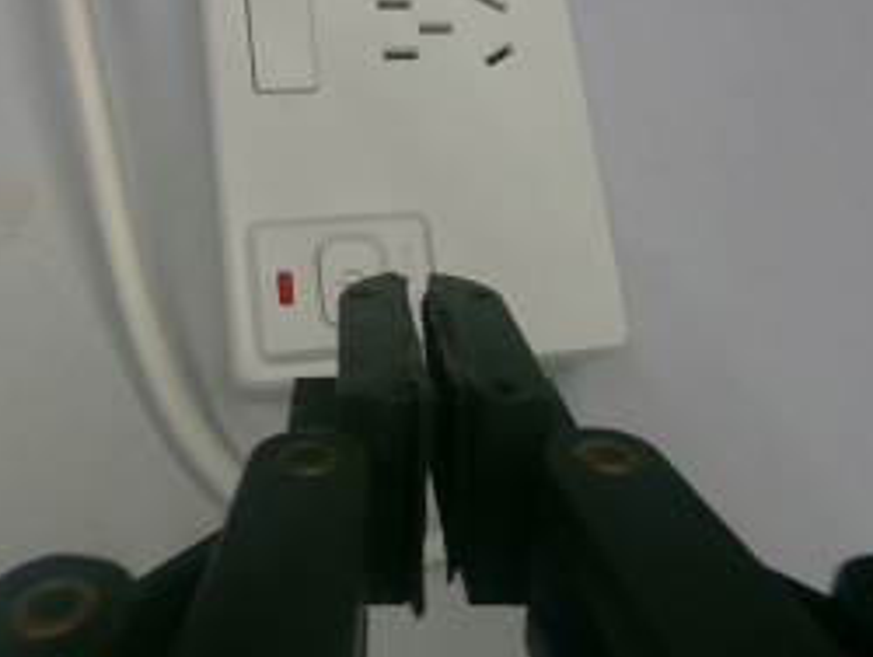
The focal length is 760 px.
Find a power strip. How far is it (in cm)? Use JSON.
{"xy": [431, 120], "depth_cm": 16.6}
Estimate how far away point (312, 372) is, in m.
0.151
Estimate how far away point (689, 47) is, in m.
0.210
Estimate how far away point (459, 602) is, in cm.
16.9
